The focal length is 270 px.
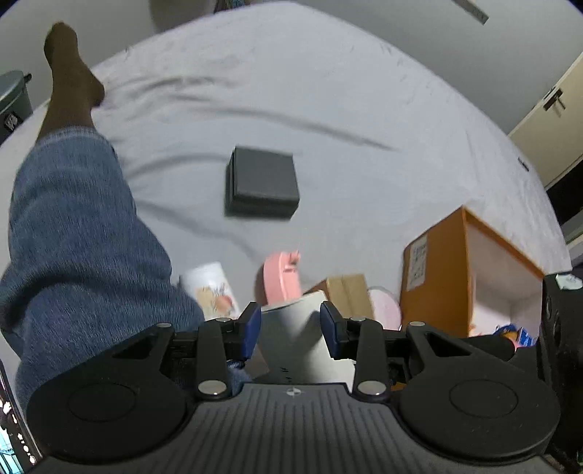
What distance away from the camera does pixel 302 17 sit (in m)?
0.58

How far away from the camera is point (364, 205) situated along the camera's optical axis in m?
0.34

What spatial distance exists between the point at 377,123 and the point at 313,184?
0.21m

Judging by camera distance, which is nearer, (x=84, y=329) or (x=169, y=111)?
(x=84, y=329)

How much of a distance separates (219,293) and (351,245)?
6.28 inches

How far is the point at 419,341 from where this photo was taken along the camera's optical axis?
0.241ft

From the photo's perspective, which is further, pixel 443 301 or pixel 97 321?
pixel 443 301

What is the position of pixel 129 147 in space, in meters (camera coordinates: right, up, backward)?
(-0.188, 0.114, -0.256)

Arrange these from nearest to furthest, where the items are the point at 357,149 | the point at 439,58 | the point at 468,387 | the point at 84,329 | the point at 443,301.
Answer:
the point at 468,387, the point at 84,329, the point at 443,301, the point at 357,149, the point at 439,58

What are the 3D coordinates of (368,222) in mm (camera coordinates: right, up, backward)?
(91, 31, -325)

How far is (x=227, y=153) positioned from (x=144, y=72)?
19.9 centimetres

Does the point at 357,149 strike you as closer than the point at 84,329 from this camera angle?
No

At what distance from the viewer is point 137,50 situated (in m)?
0.28

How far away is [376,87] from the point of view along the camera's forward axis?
49.6cm

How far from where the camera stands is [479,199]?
46.2cm

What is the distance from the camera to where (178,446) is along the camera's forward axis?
3.6cm

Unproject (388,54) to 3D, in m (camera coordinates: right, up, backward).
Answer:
(0.298, 0.612, -0.668)

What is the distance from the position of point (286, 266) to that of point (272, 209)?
65 mm

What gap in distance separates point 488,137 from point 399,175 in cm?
63.6

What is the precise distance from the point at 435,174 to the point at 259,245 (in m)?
0.35

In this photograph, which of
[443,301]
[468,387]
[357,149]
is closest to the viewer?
[468,387]

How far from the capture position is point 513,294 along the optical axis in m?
0.32

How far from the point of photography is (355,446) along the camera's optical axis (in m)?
0.04
